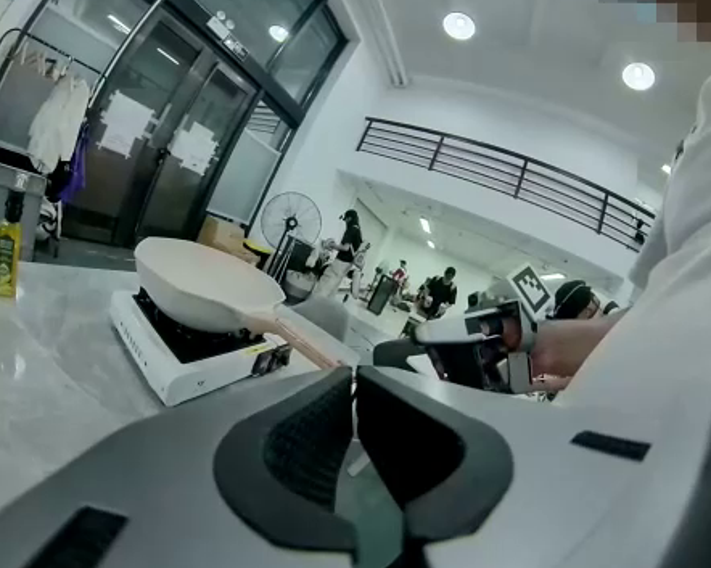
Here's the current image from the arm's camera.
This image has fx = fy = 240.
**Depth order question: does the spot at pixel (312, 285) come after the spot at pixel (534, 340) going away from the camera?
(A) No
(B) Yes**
B

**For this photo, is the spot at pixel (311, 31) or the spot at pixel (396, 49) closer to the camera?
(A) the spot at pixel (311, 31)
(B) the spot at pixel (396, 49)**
A

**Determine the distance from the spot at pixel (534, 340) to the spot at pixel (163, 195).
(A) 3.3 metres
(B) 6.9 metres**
A

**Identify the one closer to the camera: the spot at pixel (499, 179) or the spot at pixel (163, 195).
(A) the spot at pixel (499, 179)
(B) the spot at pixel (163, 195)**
B

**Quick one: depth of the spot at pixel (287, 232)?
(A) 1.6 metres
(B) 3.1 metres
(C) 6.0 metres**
B

